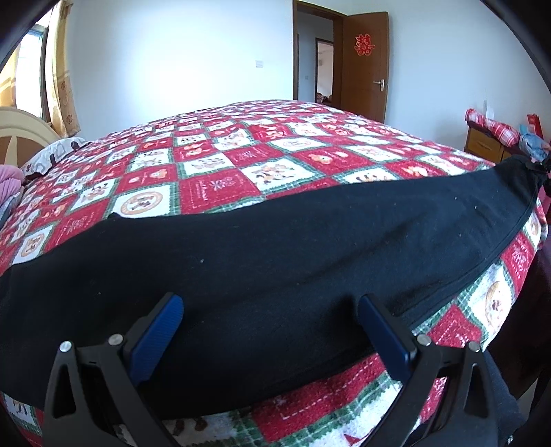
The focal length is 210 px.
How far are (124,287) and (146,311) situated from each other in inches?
0.98

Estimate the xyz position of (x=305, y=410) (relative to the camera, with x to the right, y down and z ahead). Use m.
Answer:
(0.019, 0.091, 0.080)

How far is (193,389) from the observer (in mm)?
76

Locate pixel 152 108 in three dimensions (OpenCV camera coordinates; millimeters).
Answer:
(-1230, -1322, 1666)

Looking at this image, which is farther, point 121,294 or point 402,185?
point 402,185

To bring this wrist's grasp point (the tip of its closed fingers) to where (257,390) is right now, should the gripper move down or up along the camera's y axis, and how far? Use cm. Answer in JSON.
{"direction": "down", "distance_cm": 3.9}

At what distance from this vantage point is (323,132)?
1.514 feet

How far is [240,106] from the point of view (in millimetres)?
1138

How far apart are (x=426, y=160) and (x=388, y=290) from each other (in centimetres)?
30.9

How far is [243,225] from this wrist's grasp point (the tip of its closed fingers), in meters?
0.049

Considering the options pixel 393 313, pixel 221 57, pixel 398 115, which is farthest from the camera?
pixel 398 115

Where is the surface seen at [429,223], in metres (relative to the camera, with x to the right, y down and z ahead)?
(0.141, -0.010, 0.147)

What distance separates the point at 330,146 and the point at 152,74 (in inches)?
88.80

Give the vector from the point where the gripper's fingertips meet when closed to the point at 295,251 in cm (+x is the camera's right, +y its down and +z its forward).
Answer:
(1.7, -2.4, 0.4)

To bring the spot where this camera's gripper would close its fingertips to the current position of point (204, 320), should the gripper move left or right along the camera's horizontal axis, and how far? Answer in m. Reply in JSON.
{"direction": "left", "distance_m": 0.034}

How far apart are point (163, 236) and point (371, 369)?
0.527 feet

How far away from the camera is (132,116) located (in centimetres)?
160.8

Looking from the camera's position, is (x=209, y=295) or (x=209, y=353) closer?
(x=209, y=353)

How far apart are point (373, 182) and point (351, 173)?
0.186ft

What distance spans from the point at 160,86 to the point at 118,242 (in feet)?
7.667

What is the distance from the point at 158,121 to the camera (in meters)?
0.946

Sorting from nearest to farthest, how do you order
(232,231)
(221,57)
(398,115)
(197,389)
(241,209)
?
(197,389) < (232,231) < (241,209) < (221,57) < (398,115)

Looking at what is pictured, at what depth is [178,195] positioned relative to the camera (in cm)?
22.2

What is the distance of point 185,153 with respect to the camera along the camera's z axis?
36.8 centimetres

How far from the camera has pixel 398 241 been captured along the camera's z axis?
0.136 metres

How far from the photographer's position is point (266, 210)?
0.162 meters
